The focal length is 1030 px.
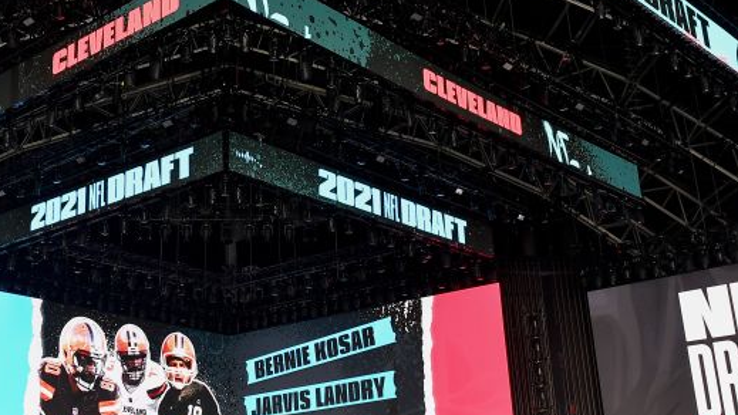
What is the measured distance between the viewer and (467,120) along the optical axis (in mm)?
15599

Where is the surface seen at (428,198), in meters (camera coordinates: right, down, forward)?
(1.30, -0.23, 23.86)

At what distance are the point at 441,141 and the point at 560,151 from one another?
4051mm

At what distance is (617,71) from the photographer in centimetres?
2606

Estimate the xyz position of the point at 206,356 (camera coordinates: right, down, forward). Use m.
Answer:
(-4.57, 4.17, 29.23)

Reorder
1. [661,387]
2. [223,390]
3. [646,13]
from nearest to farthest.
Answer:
[646,13], [661,387], [223,390]

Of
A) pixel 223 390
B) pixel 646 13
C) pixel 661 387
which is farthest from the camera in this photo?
pixel 223 390

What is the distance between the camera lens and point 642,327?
82.0 ft

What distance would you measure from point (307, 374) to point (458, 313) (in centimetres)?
482

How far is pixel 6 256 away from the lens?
24.5m

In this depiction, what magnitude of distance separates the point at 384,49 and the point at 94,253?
1394cm

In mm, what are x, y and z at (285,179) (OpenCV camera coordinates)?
(-1571, -518, 19323)

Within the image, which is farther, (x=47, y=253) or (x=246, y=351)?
(x=246, y=351)

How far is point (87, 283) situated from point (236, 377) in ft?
17.9

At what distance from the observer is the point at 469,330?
25899 millimetres

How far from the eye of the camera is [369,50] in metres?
14.6

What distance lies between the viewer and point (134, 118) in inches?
783

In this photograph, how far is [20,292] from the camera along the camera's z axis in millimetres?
25137

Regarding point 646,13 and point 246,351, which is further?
point 246,351

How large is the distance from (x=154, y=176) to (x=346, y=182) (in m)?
3.88

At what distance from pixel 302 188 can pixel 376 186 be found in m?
2.09

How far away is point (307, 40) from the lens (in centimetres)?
1377
